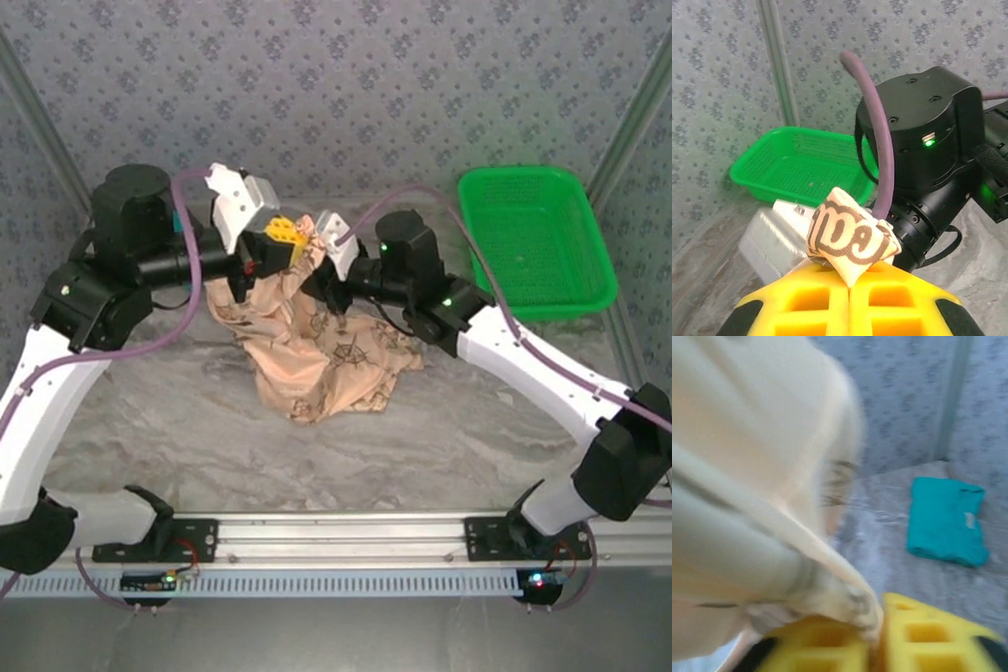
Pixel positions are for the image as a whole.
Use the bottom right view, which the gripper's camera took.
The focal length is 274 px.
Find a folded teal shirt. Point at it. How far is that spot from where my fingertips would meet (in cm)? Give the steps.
Where the fingertips would meet: pixel (876, 607), depth ≈ 9.3 cm
Folded teal shirt: pixel (946, 521), depth ≈ 54.7 cm
Forward = object depth - fingertip depth = 54.7 - 9.3 = 45.4 cm
Right of the fingertips ≈ 14.5 cm
Down from the fingertips ≈ -0.2 cm
Total distance = sqrt(forward^2 + right^2 + down^2) = sqrt(45.4^2 + 14.5^2 + (-0.2)^2) = 47.7 cm
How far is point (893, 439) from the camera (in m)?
0.735
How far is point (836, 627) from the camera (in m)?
0.070
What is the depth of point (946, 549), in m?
0.496
